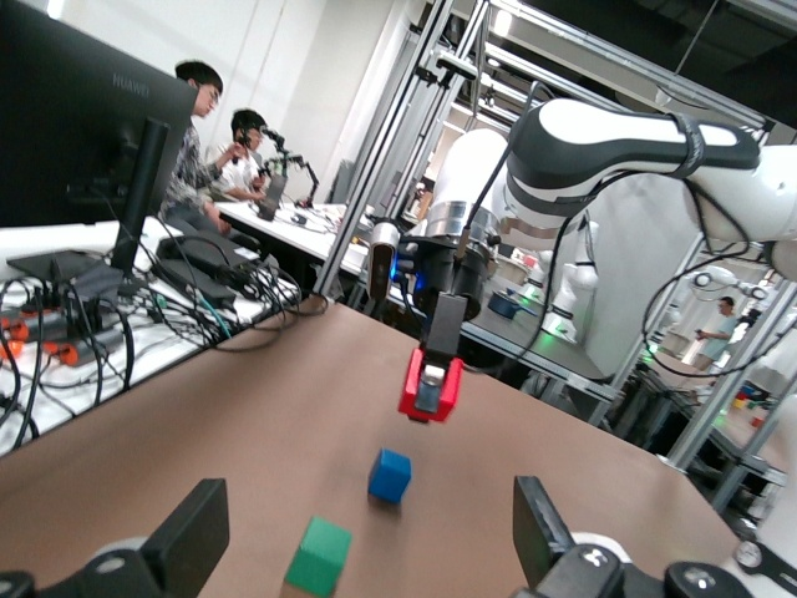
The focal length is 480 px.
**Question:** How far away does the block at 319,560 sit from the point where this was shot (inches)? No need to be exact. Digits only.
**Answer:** 19

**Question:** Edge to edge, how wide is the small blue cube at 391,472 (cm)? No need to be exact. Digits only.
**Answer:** 5

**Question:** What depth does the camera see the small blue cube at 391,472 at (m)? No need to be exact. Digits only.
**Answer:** 0.68

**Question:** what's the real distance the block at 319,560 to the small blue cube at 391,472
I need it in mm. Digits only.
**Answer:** 203

